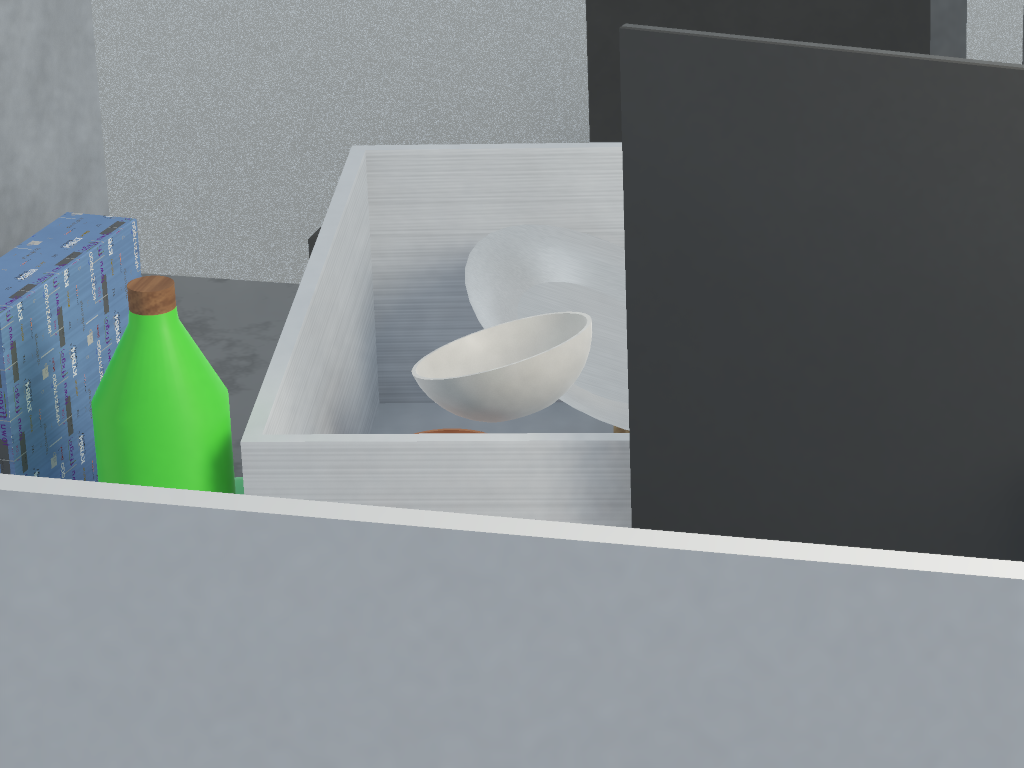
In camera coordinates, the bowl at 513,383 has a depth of 2.36m.
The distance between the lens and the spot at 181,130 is 6.09m.
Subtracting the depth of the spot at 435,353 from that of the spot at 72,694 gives -0.62m.
